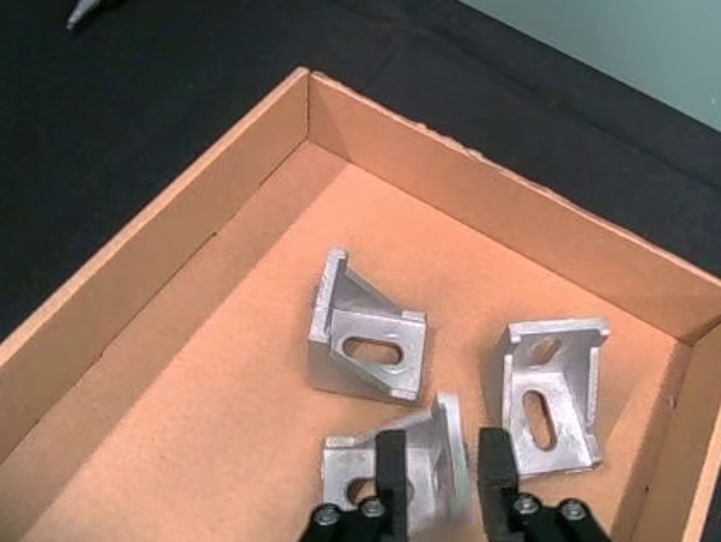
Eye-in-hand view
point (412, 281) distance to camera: 10.7in
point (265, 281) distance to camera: 10.5in
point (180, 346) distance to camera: 9.8in
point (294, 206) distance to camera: 11.3in
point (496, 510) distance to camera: 5.7in
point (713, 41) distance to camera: 22.3in
